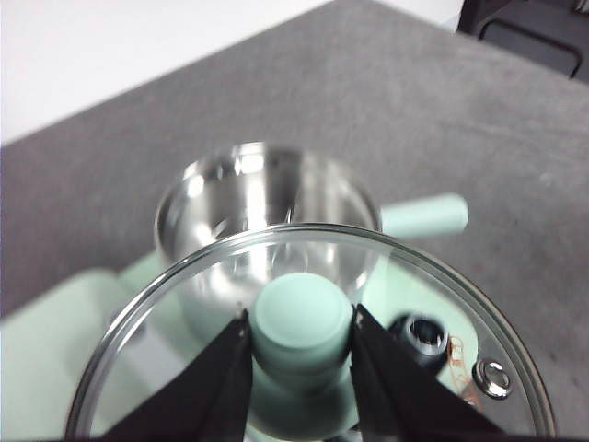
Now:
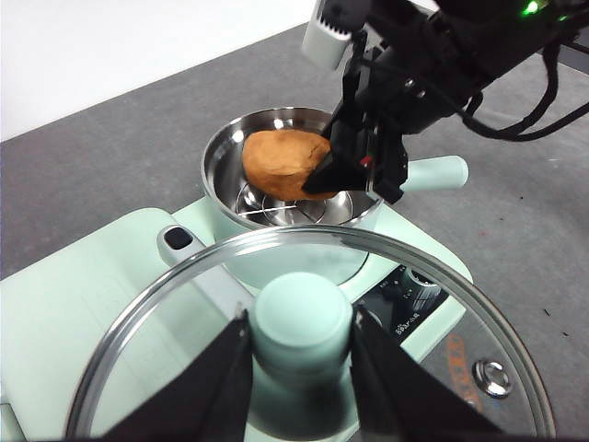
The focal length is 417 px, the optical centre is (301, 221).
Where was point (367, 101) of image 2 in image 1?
moved
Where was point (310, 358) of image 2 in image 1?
moved
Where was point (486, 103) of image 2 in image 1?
[469, 114]
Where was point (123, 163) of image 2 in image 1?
[69, 201]
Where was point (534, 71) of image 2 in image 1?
[516, 76]
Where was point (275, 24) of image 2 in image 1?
[239, 30]
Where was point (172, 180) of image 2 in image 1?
[127, 219]
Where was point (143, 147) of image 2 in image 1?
[92, 180]
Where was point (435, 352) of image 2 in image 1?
hidden
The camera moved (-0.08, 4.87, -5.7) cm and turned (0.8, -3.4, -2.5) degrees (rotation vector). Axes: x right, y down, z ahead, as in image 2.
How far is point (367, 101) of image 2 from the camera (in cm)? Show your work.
Match in image 1: it moved, so can't triangulate
Estimated depth ≈ 30.6 cm
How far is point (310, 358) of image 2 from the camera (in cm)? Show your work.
Match in image 1: it moved, so can't triangulate
Estimated depth ≈ 10.7 cm
